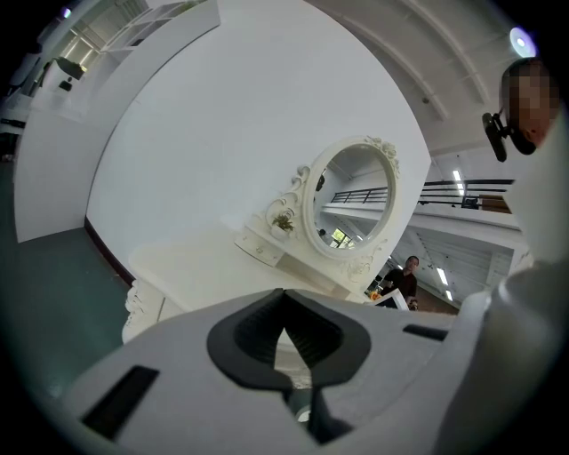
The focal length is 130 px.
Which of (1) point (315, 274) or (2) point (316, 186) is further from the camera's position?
(1) point (315, 274)

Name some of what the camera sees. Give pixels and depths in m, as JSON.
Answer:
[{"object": "tabletop", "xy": [205, 266], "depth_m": 0.262}]

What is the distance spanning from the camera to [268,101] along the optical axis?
1.669 feet

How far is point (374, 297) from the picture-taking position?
0.601 meters

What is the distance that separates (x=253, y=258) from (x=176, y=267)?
0.278 metres

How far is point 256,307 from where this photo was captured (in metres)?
0.076

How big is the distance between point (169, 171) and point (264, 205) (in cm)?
50.2

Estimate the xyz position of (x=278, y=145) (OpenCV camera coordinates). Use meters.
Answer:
(-0.023, -0.362, 0.552)

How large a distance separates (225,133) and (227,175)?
203mm

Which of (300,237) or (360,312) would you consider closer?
(360,312)

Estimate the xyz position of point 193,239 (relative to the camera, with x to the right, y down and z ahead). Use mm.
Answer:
(-238, 37, 313)

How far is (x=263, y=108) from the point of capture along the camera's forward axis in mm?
514

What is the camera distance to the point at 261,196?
586 millimetres

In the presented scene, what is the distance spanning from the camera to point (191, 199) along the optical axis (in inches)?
21.40

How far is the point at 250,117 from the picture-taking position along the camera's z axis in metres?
0.516

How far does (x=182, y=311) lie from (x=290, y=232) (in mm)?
485

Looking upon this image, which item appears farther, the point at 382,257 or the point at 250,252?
the point at 382,257

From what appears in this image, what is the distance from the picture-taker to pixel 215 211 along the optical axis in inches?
22.40
